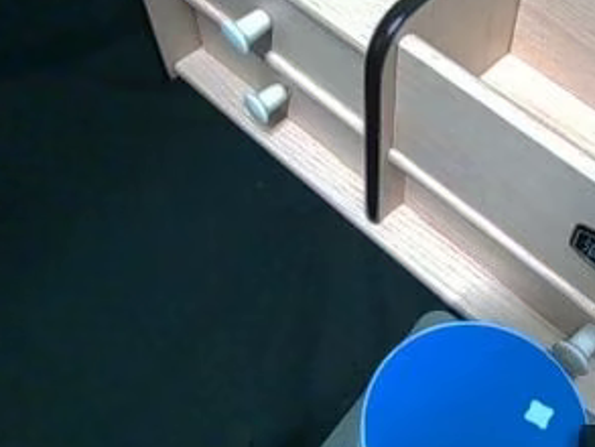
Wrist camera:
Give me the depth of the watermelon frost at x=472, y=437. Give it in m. 0.181 m
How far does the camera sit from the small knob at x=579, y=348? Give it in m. 0.224 m
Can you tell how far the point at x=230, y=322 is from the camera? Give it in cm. 26.5 cm
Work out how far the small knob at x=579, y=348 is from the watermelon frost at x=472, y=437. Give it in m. 0.061 m
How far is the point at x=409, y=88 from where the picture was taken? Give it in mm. 214 mm
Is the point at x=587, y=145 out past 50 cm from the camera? nope
